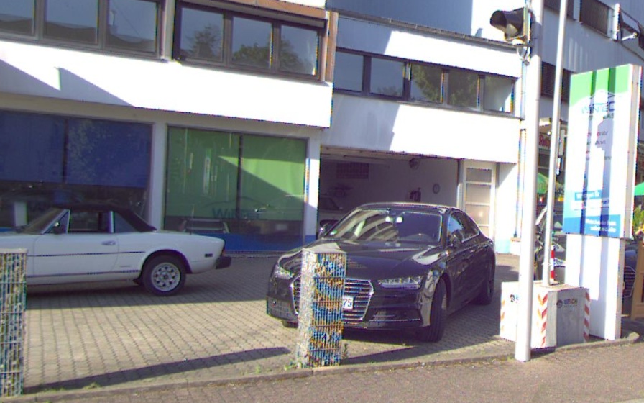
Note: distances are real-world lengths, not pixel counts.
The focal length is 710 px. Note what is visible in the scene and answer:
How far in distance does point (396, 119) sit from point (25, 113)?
856 centimetres

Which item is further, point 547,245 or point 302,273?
point 547,245

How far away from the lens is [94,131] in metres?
16.6

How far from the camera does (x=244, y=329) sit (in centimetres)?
774

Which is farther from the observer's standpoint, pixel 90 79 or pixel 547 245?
pixel 90 79

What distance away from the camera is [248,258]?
51.5ft

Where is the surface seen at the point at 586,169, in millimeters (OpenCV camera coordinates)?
(3114, -369, 7951)

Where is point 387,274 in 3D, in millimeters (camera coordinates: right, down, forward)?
(691, 724, 7271)

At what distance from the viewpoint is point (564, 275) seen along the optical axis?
327 inches

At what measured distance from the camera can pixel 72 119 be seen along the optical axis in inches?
648

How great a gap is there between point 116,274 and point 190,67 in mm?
6936

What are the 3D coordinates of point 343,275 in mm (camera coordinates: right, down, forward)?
(238, 705, 7085)

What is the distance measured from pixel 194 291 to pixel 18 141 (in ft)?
24.1

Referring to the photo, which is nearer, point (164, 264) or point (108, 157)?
point (164, 264)

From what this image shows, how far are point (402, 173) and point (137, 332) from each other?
57.5 ft

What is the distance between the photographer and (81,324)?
26.9 feet

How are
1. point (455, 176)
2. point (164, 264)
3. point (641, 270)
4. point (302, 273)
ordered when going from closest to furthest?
point (302, 273) → point (641, 270) → point (164, 264) → point (455, 176)

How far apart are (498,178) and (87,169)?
11173 millimetres

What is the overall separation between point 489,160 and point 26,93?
39.7 ft

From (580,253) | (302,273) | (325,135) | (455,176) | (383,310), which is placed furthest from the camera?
(455,176)

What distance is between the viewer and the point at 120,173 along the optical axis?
662 inches

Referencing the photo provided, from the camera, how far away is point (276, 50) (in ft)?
68.3

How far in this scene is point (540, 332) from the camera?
7.22 m
